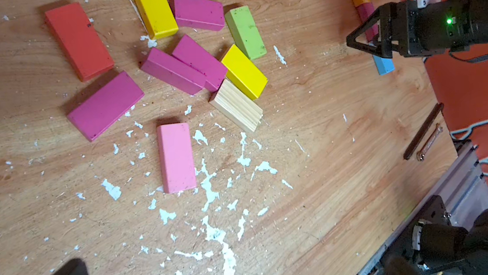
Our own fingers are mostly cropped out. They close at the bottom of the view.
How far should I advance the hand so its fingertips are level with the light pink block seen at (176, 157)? 16.7 cm
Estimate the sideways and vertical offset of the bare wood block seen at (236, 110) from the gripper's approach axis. 0.2 cm right, 6.3 cm down
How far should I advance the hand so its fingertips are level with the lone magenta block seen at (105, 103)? 16.6 cm
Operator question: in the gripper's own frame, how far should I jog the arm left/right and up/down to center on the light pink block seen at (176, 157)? 5.5 cm left, 7.9 cm down
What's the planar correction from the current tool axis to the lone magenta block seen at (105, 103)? 11.2 cm left, 2.6 cm down
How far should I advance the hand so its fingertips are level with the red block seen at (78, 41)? 18.8 cm
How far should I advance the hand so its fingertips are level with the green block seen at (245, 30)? 29.1 cm
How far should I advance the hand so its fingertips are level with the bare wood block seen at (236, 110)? 22.6 cm
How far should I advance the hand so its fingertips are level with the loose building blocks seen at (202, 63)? 23.5 cm
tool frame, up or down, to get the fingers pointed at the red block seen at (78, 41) up
